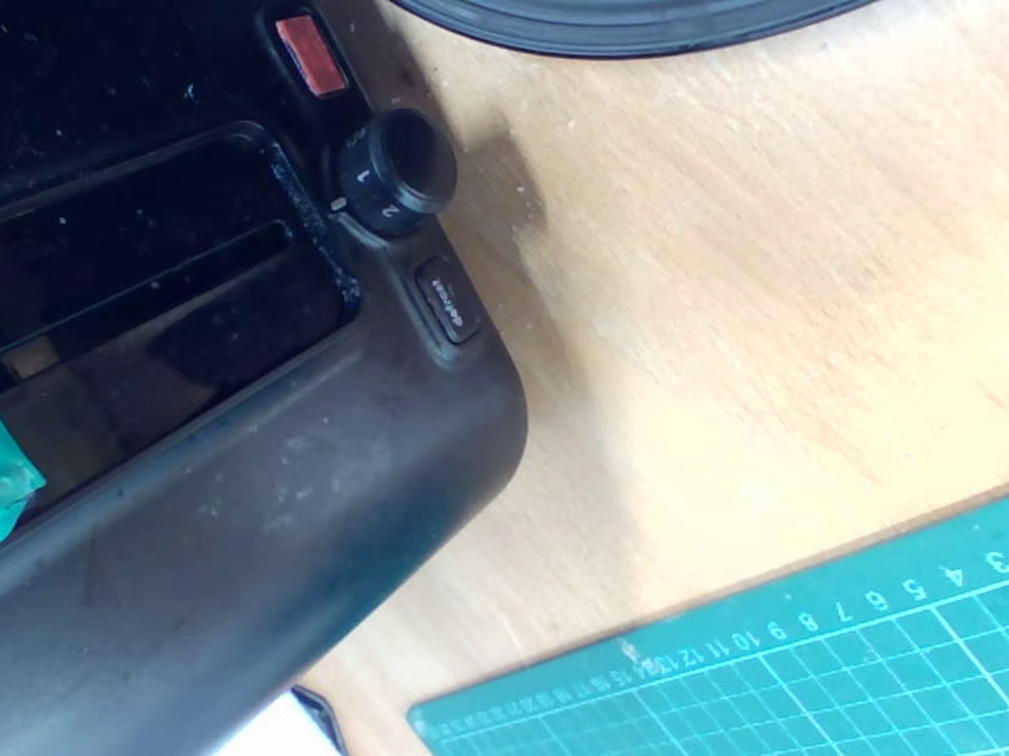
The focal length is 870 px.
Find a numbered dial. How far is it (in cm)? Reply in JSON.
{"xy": [398, 169], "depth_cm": 24.5}
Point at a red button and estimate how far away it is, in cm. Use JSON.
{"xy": [298, 43], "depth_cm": 25.5}
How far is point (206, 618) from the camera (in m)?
0.202
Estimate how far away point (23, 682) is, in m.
0.175
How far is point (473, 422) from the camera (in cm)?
26.8
